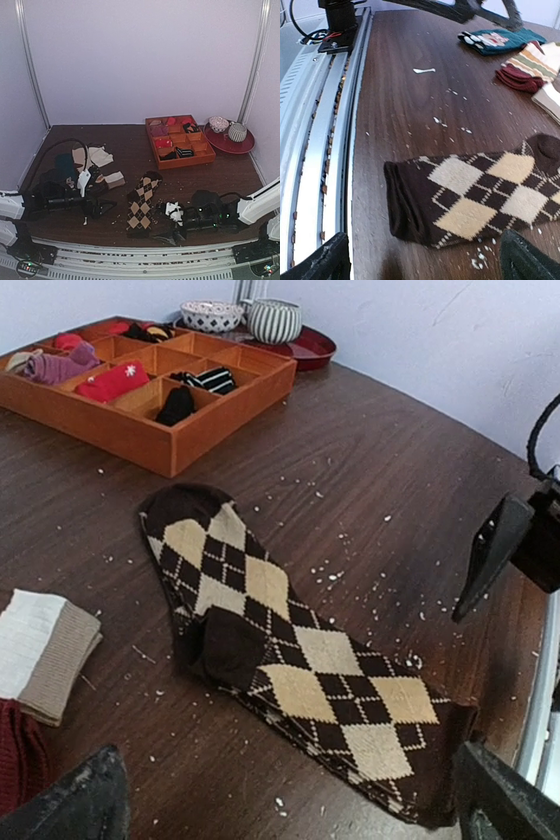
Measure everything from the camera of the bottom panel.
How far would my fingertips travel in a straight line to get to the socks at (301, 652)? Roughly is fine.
approx. 148mm

